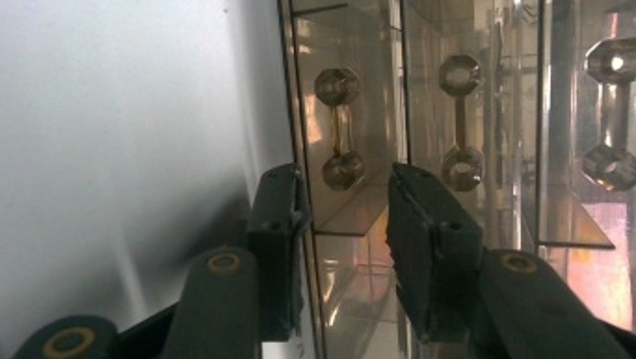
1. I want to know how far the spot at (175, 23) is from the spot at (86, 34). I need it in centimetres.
2.2 cm
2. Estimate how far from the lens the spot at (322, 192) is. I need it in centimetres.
11.6 cm
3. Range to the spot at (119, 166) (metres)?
0.071 m
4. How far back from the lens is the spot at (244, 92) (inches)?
4.2 in
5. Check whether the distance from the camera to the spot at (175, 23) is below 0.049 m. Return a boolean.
false
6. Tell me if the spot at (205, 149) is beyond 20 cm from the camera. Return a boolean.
false
